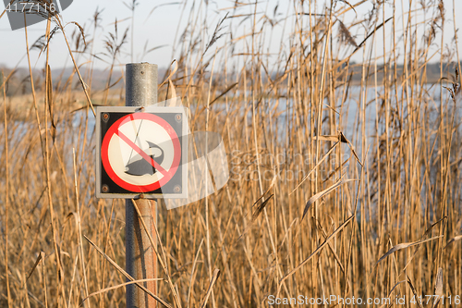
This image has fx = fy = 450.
Query: What's the range from the camera to the sign frame (mm)? Just the number.
Result: 984
